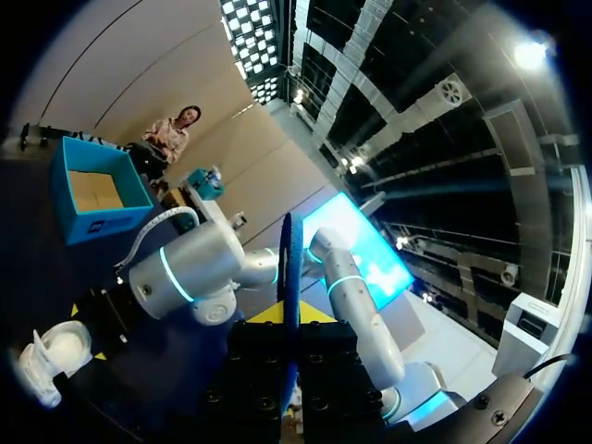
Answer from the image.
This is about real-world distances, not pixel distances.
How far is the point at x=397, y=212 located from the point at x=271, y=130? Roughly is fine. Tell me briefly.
Close to 16 feet.
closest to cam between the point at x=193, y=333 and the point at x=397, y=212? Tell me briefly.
The point at x=193, y=333 is in front.
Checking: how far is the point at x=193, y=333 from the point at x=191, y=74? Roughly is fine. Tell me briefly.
Just about 8 feet.
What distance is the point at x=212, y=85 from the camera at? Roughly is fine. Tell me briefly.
Approximately 6 feet.
